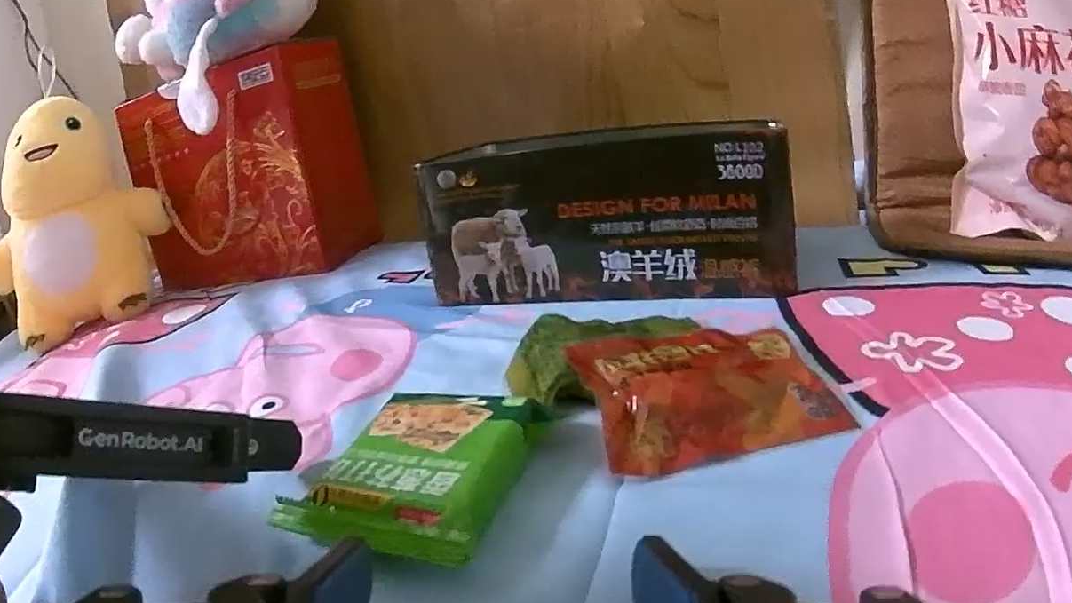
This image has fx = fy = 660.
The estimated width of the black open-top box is 8.9 cm.
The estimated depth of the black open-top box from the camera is 32.7 cm.
